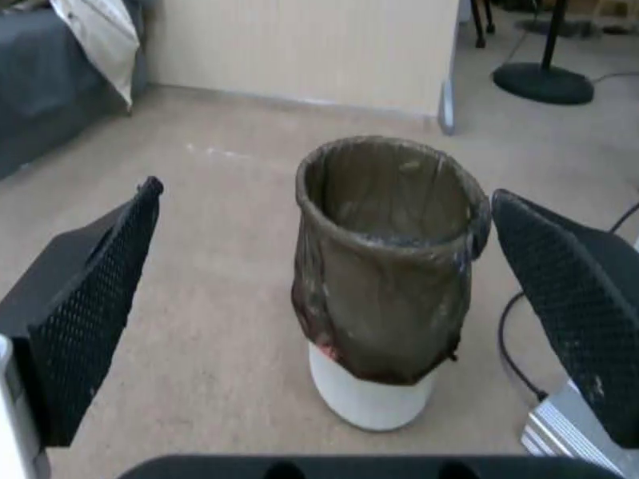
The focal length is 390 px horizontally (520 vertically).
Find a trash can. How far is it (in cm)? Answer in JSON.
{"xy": [385, 281], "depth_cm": 45.5}
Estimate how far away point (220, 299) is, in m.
0.75
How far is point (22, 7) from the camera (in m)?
1.20
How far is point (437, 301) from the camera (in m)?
0.47
